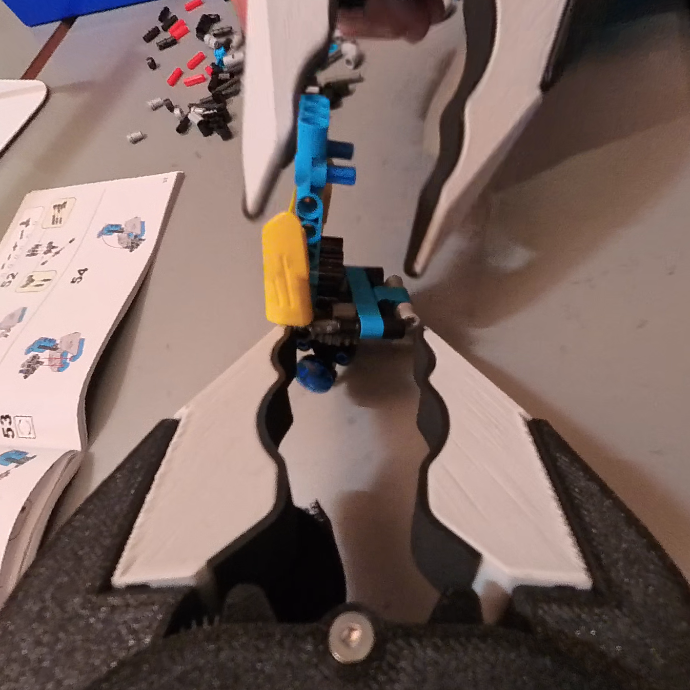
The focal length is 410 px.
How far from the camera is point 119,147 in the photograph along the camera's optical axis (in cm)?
31.4

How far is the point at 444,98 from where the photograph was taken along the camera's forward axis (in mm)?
252

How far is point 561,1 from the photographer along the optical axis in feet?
0.393

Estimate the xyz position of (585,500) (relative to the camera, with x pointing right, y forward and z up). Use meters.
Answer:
(0.043, 0.071, -0.028)

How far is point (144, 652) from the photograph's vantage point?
4.9 cm

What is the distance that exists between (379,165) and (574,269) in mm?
121

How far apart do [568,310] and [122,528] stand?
17.4 centimetres

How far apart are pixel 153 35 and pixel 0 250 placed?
0.742 ft

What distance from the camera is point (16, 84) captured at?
0.393 m

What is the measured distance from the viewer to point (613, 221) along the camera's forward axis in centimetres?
18.6

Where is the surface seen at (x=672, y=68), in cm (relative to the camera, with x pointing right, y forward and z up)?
(17.1, 21.8, 14.1)

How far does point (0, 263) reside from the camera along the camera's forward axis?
28.1 centimetres

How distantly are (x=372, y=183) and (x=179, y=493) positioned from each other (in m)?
0.203

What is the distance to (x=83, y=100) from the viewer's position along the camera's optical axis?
357mm

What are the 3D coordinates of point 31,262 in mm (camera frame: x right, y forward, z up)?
(-197, 273, 50)

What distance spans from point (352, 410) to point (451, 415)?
88 mm

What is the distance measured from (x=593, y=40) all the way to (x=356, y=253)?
0.187m

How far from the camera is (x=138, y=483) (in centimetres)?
7.7
